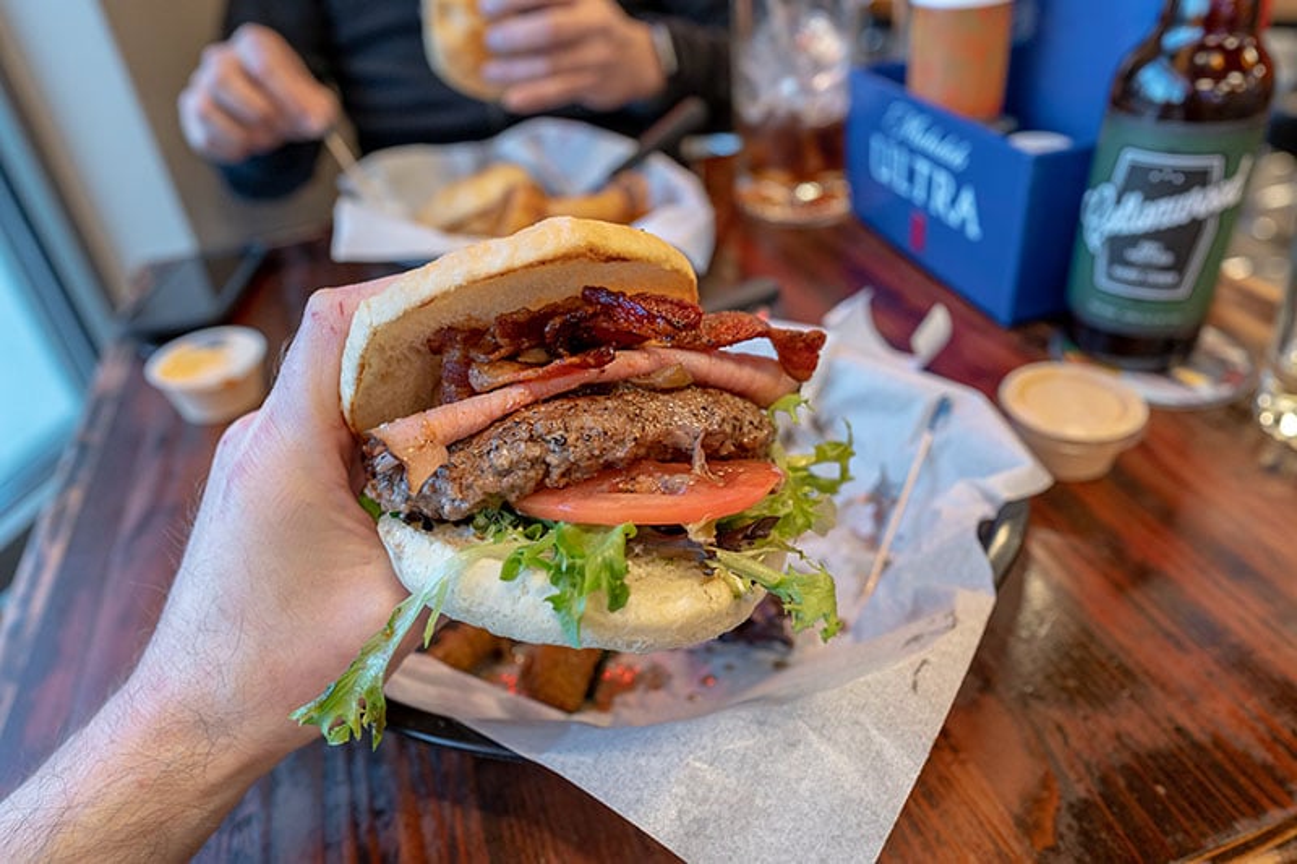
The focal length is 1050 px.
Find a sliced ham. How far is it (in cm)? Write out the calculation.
Location: (624, 367)
Opposite edges: (375, 438), (774, 360)
Span in pixels = √((774 − 375)² + (438 − 360)²) = 407 px
Actual span ≈ 10.7 cm
Depth = focal length × actual span / span in pixels = 1050 × 10.7 / 407 = 27.6 cm
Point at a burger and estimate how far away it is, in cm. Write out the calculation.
Location: (577, 451)
Opposite edges: (349, 422), (840, 480)
Span in pixels = √((840 − 349)² + (480 − 422)²) = 494 px
Actual span ≈ 12.9 cm
Depth = focal length × actual span / span in pixels = 1050 × 12.9 / 494 = 27.4 cm
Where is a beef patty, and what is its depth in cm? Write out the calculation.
Location: (577, 446)
Opposite edges: (367, 491), (762, 410)
Span in pixels = √((762 − 367)² + (491 − 410)²) = 403 px
Actual span ≈ 10.4 cm
Depth = focal length × actual span / span in pixels = 1050 × 10.4 / 403 = 27.1 cm
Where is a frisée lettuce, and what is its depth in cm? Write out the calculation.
Location: (608, 571)
Opposite edges: (292, 717), (847, 479)
Span in pixels = √((847 − 292)² + (717 − 479)²) = 604 px
Actual span ≈ 15.2 cm
Depth = focal length × actual span / span in pixels = 1050 × 15.2 / 604 = 26.4 cm
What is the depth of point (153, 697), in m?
0.273
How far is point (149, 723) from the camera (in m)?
0.271
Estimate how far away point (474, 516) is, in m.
0.279
